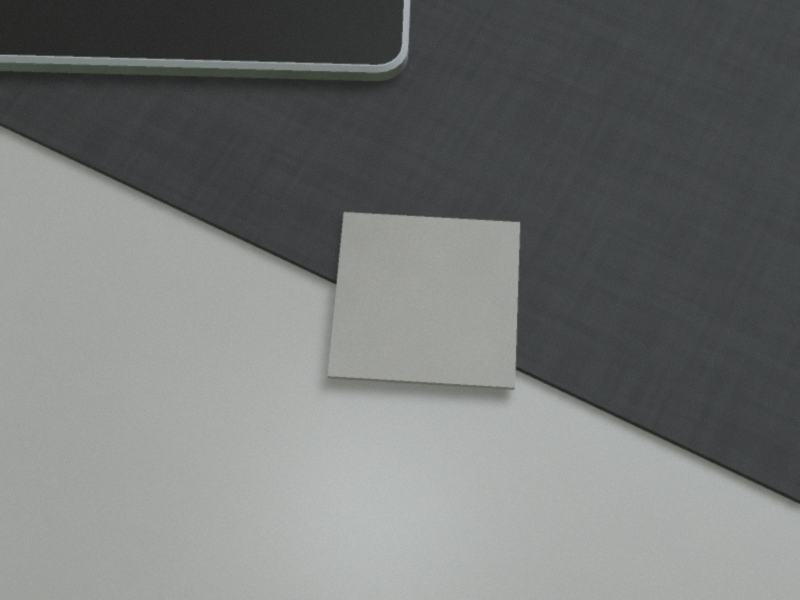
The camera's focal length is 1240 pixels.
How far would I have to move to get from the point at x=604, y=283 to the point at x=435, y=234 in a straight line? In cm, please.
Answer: My estimate is 6 cm.
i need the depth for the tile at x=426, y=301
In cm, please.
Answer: Roughly 39 cm from the viewpoint.
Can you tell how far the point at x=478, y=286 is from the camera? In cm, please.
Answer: About 39 cm from the camera.
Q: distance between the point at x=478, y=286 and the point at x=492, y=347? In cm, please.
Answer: I get 2 cm.
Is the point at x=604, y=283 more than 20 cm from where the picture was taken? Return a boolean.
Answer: true
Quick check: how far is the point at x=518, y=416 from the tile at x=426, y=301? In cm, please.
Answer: Around 5 cm, point to point.
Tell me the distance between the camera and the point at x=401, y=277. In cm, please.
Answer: The camera is 39 cm from the point at x=401, y=277.
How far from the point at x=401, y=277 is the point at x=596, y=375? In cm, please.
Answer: Estimated: 7 cm.
